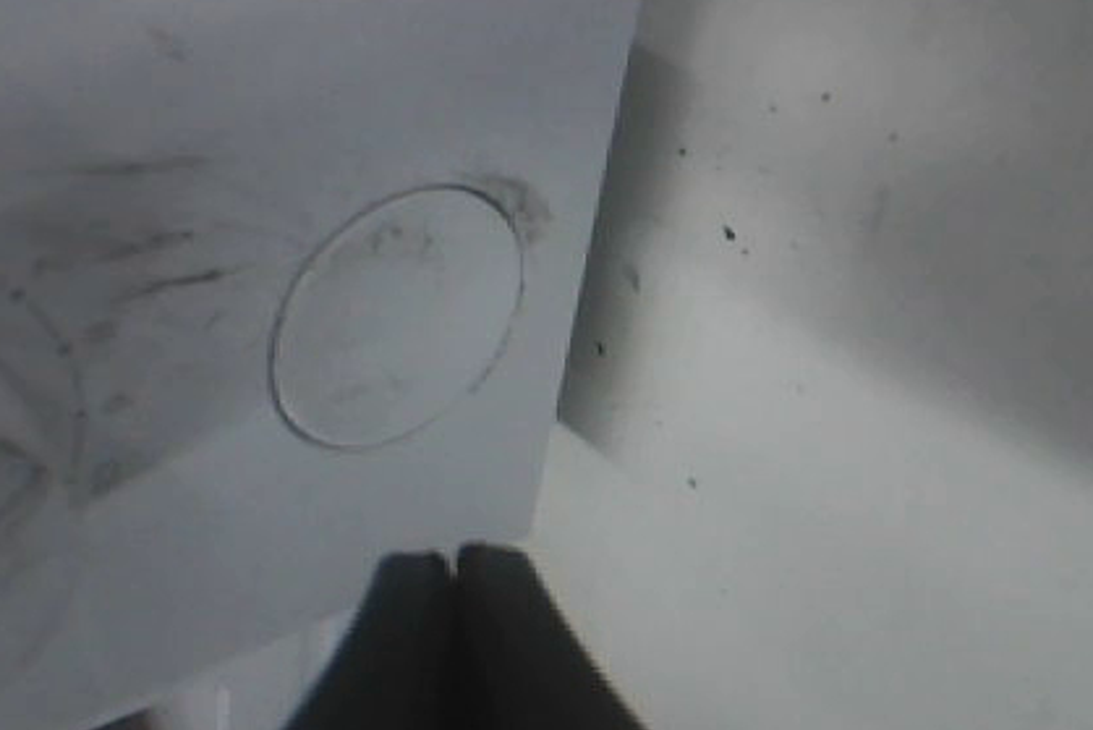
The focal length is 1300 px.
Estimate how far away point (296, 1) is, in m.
0.121
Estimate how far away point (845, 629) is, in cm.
17.0
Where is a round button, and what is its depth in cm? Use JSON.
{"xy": [401, 317], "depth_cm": 15.0}
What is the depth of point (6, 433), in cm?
10.7
